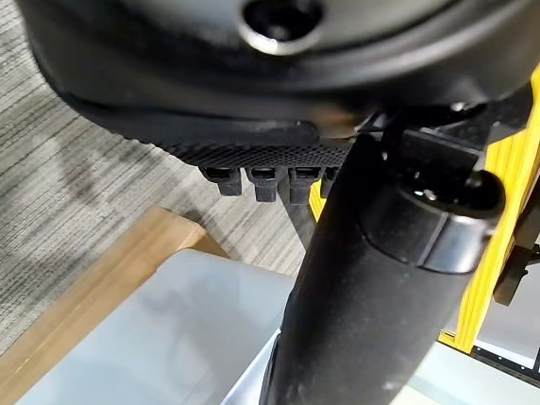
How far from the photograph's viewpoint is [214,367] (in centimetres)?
28.9

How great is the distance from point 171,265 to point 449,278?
467 millimetres

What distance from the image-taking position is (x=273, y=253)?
0.921 metres

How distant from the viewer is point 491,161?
0.433m

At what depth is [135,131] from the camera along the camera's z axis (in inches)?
2.55

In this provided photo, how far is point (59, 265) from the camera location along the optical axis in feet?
1.725

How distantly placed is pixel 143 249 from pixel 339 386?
1.724 feet

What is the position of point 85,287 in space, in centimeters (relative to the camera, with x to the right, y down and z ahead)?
(-32.6, 15.3, 52.3)

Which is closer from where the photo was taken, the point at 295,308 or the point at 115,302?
the point at 295,308

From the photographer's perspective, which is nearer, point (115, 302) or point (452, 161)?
point (452, 161)

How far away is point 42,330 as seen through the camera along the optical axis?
1.616 feet

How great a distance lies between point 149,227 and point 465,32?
599 mm

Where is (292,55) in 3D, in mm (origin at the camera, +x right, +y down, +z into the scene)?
(4, -23, 47)

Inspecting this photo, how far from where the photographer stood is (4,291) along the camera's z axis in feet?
1.565

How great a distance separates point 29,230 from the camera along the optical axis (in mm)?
490

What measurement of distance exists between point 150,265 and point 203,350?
229mm

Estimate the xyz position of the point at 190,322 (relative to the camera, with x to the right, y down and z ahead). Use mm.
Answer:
(-100, 152, 359)

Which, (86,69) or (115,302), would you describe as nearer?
(86,69)

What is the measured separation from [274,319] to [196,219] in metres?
0.446

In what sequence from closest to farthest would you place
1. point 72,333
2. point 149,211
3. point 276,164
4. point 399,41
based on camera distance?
point 399,41 → point 276,164 → point 72,333 → point 149,211

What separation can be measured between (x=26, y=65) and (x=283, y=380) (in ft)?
1.912

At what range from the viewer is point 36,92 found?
18.62 inches

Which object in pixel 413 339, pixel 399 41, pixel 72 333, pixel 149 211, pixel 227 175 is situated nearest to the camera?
pixel 399 41
